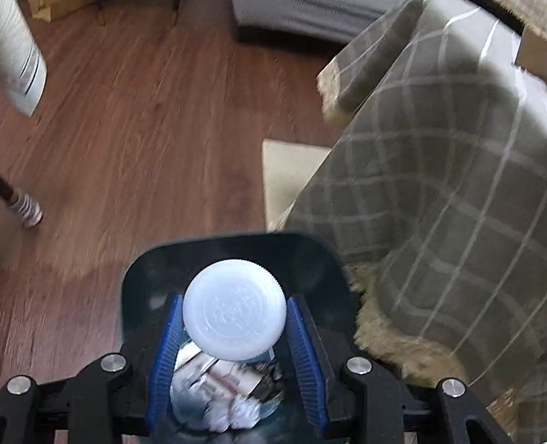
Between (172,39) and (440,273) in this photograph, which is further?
(172,39)

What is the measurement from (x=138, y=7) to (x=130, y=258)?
120.2 centimetres

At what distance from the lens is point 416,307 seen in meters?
0.214

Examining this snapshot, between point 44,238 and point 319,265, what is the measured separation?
1.775 feet

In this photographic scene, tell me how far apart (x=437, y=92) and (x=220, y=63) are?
92.8 centimetres

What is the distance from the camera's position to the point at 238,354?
4.51 inches

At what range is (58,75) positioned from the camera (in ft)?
2.630

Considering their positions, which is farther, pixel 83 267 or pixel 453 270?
pixel 83 267

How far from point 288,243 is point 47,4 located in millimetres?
1518

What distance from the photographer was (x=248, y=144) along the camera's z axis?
0.799 meters

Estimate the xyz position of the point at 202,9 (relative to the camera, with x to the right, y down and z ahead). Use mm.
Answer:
(-285, -939, 1202)

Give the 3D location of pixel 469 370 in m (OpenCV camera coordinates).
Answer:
(0.146, 0.106, 0.189)

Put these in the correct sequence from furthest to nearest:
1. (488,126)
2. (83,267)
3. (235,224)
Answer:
1. (235,224)
2. (83,267)
3. (488,126)

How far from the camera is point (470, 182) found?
0.172 m

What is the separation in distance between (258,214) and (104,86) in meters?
0.606

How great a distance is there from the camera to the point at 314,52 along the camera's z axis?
45.29 inches

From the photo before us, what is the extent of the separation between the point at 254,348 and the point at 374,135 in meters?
0.204

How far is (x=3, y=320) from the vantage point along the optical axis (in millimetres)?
435

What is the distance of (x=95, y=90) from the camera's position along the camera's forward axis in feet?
2.602

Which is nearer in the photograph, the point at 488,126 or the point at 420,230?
the point at 488,126

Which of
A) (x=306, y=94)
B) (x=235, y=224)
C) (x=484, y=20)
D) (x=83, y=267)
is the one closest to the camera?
(x=484, y=20)

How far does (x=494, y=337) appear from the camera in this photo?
0.175 meters

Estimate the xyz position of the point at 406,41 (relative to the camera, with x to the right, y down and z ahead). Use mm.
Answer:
(133, -170, 262)
